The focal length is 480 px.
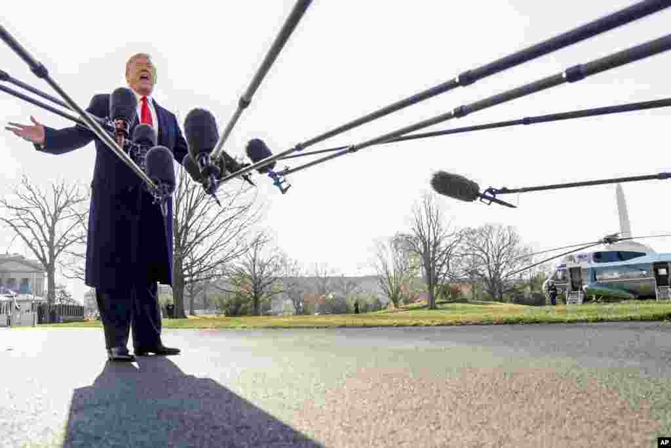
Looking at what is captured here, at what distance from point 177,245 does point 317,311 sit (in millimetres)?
31891

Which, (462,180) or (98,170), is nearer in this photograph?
(462,180)

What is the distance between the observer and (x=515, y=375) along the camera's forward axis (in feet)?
6.79

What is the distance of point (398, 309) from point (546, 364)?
32086 millimetres

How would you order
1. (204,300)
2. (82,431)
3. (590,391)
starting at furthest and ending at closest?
1. (204,300)
2. (590,391)
3. (82,431)

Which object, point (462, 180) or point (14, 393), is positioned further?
point (462, 180)

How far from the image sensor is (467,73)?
4.03 feet

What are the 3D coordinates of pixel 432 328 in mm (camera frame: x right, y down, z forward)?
(1180, 1263, 5812)

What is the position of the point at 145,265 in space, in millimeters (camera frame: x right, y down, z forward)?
(-1378, 304, 3471)

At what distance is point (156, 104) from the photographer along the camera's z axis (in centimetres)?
383

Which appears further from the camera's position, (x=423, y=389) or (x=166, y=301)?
(x=166, y=301)

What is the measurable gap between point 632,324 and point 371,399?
4.81 meters

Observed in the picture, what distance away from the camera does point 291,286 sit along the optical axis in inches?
2012

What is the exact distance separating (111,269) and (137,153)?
2.68 ft

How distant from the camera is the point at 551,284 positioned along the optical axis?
21328mm

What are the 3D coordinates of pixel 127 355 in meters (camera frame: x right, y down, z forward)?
(-1.40, 0.88, 3.22)

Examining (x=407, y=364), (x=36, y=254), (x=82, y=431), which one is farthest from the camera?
(x=36, y=254)

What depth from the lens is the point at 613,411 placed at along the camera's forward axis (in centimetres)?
140

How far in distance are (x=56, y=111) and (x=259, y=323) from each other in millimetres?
6167

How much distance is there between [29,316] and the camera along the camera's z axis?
1994 cm

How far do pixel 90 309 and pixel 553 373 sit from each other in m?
67.5

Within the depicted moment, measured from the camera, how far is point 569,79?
1157 mm

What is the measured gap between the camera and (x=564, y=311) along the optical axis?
27.0ft
